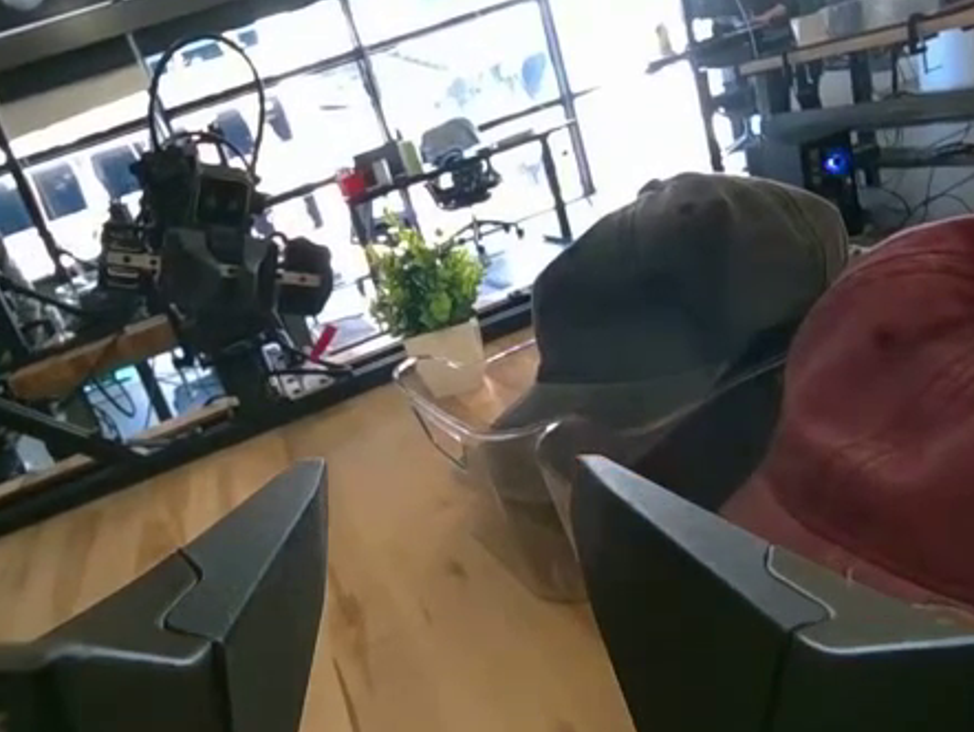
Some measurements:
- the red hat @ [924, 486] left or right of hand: right
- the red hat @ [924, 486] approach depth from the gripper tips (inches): 4.7
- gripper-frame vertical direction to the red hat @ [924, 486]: down
